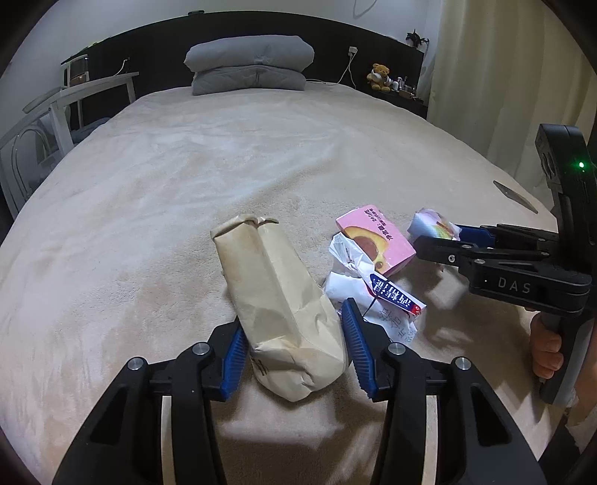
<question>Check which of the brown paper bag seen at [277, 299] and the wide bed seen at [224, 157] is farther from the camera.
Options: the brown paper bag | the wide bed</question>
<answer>the wide bed</answer>
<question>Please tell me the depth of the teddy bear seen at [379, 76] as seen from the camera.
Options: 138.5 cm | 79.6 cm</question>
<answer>138.5 cm</answer>
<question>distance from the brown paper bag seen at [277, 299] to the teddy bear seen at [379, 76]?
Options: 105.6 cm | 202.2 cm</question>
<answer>202.2 cm</answer>
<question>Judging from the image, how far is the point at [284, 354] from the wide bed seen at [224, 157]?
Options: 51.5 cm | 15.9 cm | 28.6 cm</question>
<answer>28.6 cm</answer>
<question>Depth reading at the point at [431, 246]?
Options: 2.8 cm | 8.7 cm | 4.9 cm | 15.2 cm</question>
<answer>15.2 cm</answer>
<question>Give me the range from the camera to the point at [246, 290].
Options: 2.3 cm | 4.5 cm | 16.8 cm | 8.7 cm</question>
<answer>8.7 cm</answer>
